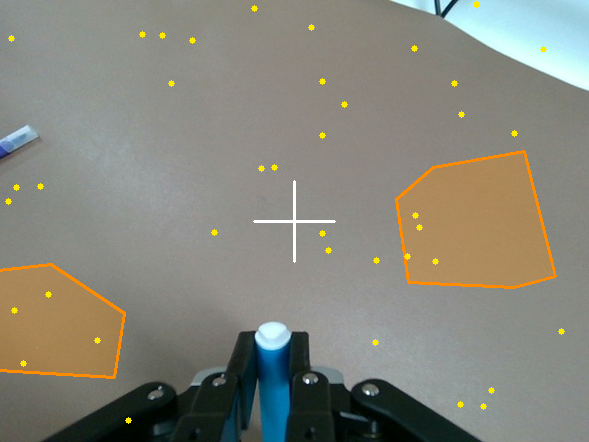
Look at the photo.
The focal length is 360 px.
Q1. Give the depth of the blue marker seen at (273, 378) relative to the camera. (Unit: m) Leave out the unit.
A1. 0.144

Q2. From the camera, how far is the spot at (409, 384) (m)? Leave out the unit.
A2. 0.294

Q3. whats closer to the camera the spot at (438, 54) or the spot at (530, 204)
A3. spot at (530, 204)

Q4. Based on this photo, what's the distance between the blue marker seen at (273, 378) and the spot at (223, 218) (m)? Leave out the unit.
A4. 0.232

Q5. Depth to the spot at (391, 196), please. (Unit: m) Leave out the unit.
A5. 0.357

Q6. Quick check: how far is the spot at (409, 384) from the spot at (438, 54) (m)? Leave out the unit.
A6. 0.365

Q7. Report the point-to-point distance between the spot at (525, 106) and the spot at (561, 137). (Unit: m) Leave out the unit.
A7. 0.050

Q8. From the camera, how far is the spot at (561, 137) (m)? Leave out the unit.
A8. 0.371

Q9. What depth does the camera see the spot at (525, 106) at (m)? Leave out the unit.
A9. 0.388

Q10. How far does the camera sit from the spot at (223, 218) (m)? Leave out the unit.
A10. 0.357

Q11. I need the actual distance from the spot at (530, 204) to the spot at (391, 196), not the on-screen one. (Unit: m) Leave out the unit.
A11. 0.135

